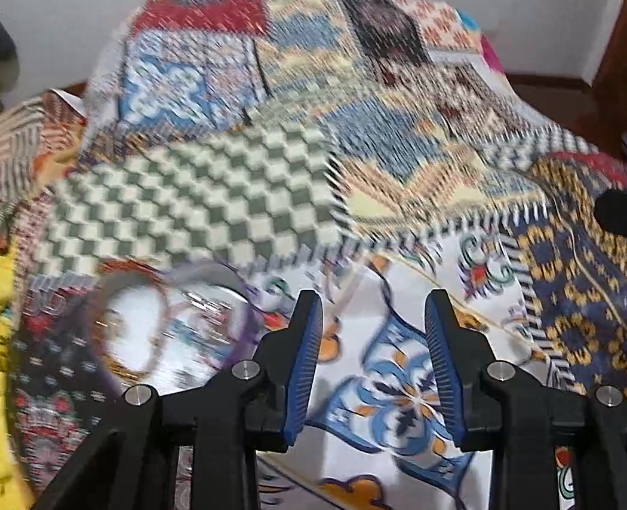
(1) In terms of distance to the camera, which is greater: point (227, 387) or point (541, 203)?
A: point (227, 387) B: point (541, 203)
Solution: B
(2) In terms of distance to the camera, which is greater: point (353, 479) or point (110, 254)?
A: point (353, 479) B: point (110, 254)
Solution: B
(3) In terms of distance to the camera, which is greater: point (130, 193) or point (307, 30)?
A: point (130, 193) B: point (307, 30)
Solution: B
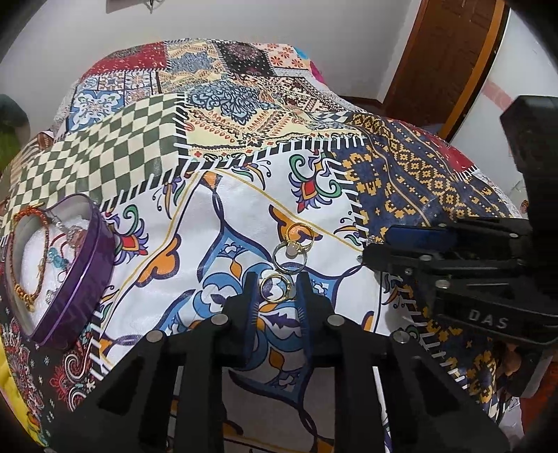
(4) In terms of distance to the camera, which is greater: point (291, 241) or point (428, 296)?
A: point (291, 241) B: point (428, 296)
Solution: A
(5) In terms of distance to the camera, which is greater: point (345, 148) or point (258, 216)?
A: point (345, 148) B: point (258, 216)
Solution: A
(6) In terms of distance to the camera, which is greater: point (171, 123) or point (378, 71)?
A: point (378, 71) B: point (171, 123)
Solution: A
